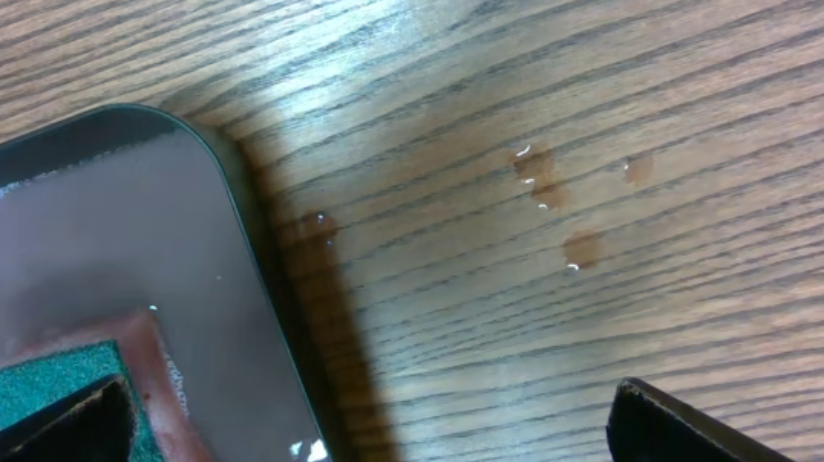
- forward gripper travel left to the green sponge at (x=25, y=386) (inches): 2
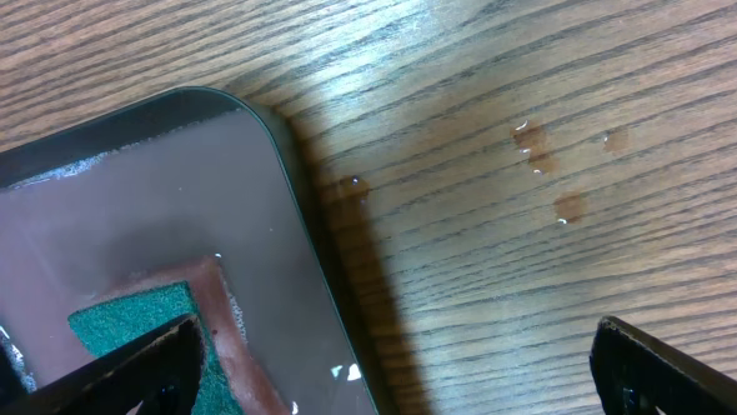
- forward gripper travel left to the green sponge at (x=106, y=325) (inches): 2
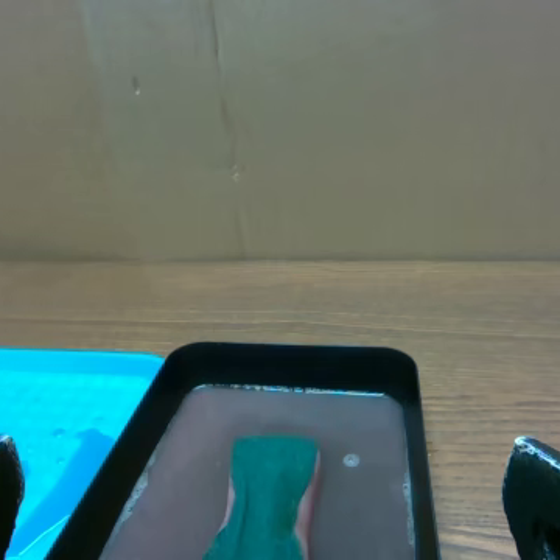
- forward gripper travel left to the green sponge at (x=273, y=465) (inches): 6
